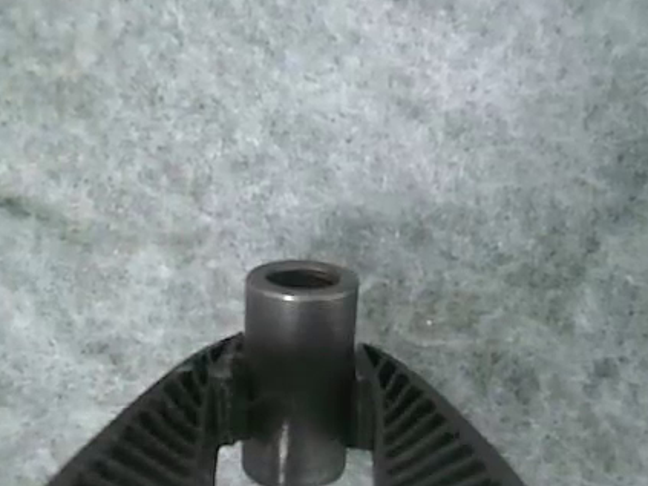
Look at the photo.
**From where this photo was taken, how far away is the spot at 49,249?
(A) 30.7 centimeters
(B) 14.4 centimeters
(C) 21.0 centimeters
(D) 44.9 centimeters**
B

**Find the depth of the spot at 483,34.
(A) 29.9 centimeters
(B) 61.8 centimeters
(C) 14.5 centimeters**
C

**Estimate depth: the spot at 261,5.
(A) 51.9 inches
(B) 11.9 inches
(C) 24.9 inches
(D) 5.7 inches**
D

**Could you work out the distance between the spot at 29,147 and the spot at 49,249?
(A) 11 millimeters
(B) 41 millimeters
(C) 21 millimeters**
C

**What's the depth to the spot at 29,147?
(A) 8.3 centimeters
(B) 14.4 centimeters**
B

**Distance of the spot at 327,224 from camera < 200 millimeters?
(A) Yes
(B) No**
A

